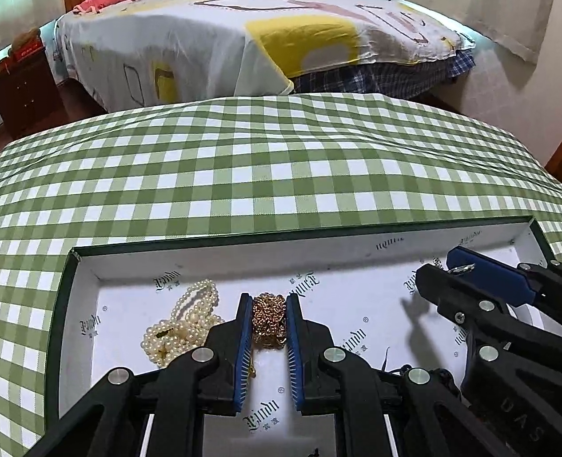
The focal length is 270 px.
**Question:** What's the distance from my viewpoint to the checked table located at <269, 161> in inches? Roughly is fine. Just the number.
**Answer:** 8

**Question:** Tell me how far into the scene the shallow white-lined box located at <314, 238> sits, measured from the camera. Use inches. Roughly is fine. Just the number.
**Answer:** 5

**Question:** Can you tell how far the surface at <205, 350> is from the camera in inches? Roughly is fine. Just the number.
**Answer:** 3

